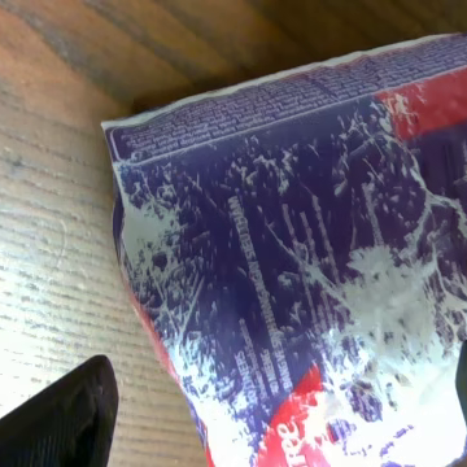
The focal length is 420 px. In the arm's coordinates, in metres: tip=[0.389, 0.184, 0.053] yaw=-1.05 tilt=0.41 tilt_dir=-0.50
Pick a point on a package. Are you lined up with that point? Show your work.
Package: at (332, 206)
Going straight down, the gripper lands at: (267, 375)
Gap right in the image ≈ 0.017 m
Gap up in the image ≈ 0.039 m
Image right, in the arm's axes = (cos(yaw), sin(yaw)) = (cos(-1.05), sin(-1.05)) = (0.498, -0.867)
Image up, in the arm's axes = (-sin(yaw), cos(yaw)) = (0.867, 0.498)
Move = gap right × image right + gap up × image up = 0.017 × (0.498, -0.867) + 0.039 × (0.867, 0.498) = (0.042, 0.005) m
New position = tip + move = (0.389, 0.184) + (0.042, 0.005) = (0.431, 0.189) m
Distance to move = √(0.042² + 0.005²) = 0.042 m
Lined up (within 0.02 m)? 0.042 ≥ 0.02, so no
